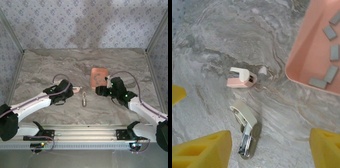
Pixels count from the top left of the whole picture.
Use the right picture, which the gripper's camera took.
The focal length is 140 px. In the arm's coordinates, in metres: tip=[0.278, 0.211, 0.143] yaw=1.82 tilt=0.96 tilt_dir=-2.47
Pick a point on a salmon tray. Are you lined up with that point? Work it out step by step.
Salmon tray: at (302, 52)
Where the gripper would land if it went straight down: (315, 138)
Offset right in the image ≈ 0.003 m
Offset up in the image ≈ 0.130 m
Image right, in the arm's axes = (cos(yaw), sin(yaw)) = (cos(1.82), sin(1.82)) = (-0.247, 0.969)
Image up, in the arm's axes = (-sin(yaw), cos(yaw)) = (-0.969, -0.247)
Move = offset right × image right + offset up × image up = 0.003 × (-0.247, 0.969) + 0.130 × (-0.969, -0.247) = (-0.127, -0.029) m
New position = tip + move = (0.278, 0.211) + (-0.127, -0.029) = (0.151, 0.182) m
Distance to move = √((-0.127)² + (-0.029)²) = 0.130 m
Lined up (within 0.02 m)? 0.130 ≥ 0.02, so no
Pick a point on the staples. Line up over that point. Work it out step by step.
Staples: at (334, 52)
Where the gripper would land if it went straight down: (315, 138)
Offset right in the image ≈ 0.050 m
Offset up in the image ≈ 0.121 m
Image right, in the arm's axes = (cos(yaw), sin(yaw)) = (cos(1.82), sin(1.82)) = (-0.247, 0.969)
Image up, in the arm's axes = (-sin(yaw), cos(yaw)) = (-0.969, -0.247)
Move = offset right × image right + offset up × image up = 0.050 × (-0.247, 0.969) + 0.121 × (-0.969, -0.247) = (-0.130, 0.019) m
New position = tip + move = (0.278, 0.211) + (-0.130, 0.019) = (0.148, 0.230) m
Distance to move = √((-0.130)² + 0.019²) = 0.131 m
Already lined up (within 0.02 m)? 0.131 ≥ 0.02, so no
